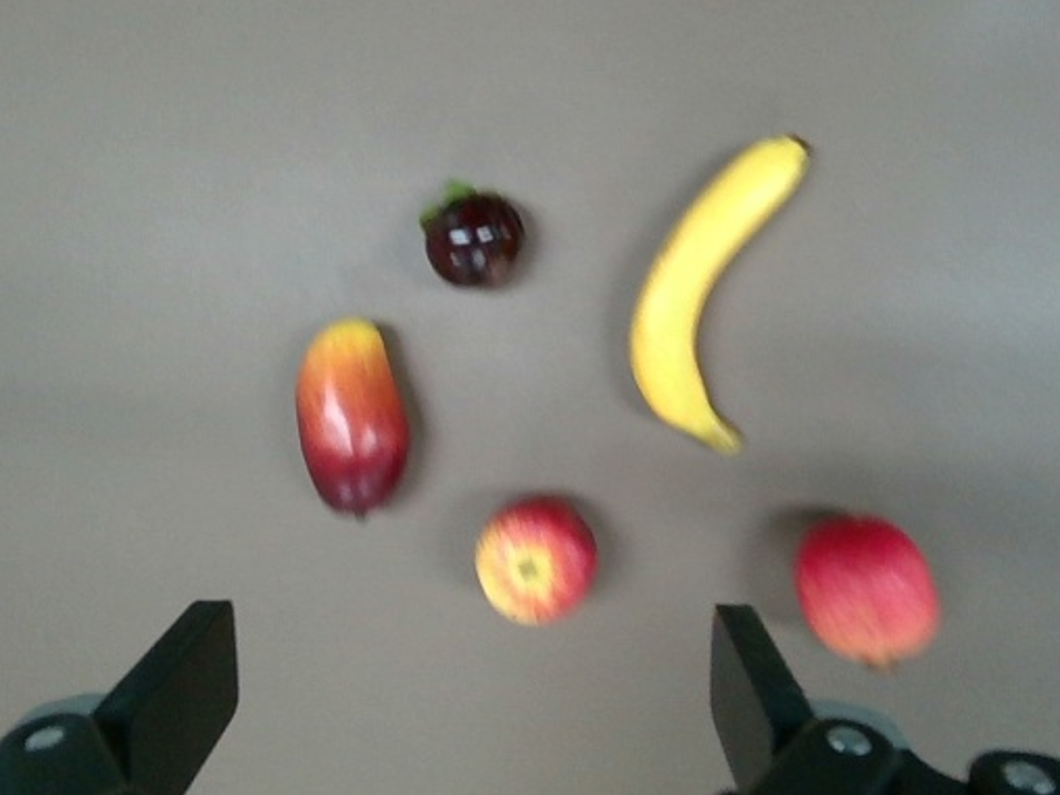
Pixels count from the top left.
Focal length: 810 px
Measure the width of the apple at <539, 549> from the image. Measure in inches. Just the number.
2.8

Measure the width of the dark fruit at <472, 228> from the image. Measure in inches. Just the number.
2.4

